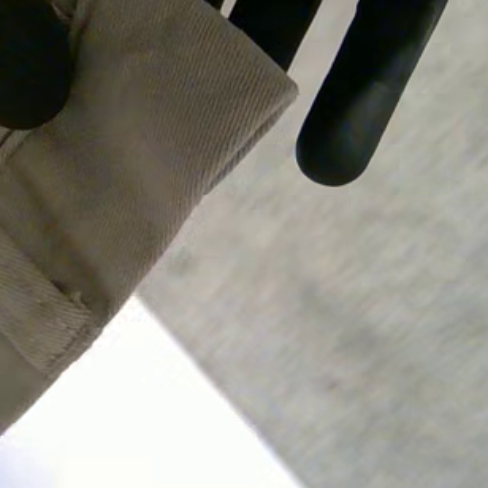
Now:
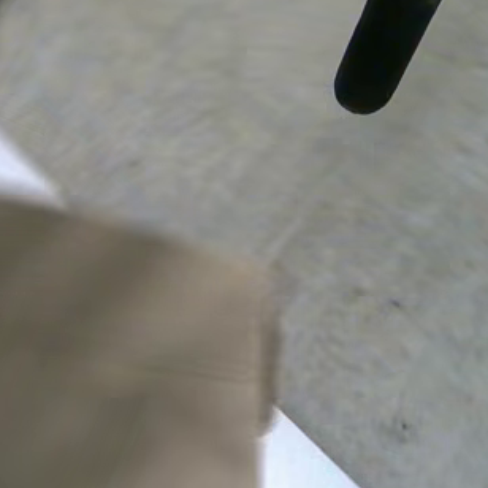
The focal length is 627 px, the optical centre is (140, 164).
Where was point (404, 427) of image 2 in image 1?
[186, 260]
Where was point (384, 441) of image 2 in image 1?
[169, 271]
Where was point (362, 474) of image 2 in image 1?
[148, 297]
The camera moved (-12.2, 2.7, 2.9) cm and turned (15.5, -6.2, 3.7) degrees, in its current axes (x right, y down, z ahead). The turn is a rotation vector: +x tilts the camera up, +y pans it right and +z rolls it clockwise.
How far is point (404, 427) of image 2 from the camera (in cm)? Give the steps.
Same point in image 1: (186, 260)
Lens distortion: small
Without the rotation = (186, 260) rotated by (-15.5, 6.2, -3.7) degrees = (275, 443)
Shift in x = 275 - 404 = -129 px
Pixels from centre = 275 - 140 = 135 px
Depth = (focal length * move right - pixels from centre * move ahead) / shift = (627 * (-12.2) - 135 * 2.9) / (-129) = (-7649.4 - 391.5) / (-129) = -8040.9 / (-129) = 62.3 cm
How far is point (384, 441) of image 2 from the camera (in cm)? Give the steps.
Same point in image 1: (169, 271)
Lens distortion: small
Without the rotation = (169, 271) rotated by (-15.5, 6.2, -3.7) degrees = (257, 457)
Shift in x = 257 - 384 = -127 px
Pixels from centre = 257 - 140 = 117 px
Depth = (focal length * move right - pixels from centre * move ahead) / shift = (627 * (-12.2) - 117 * 2.9) / (-127) = (-7649.4 - 339.3) / (-127) = -7988.7 / (-127) = 62.9 cm
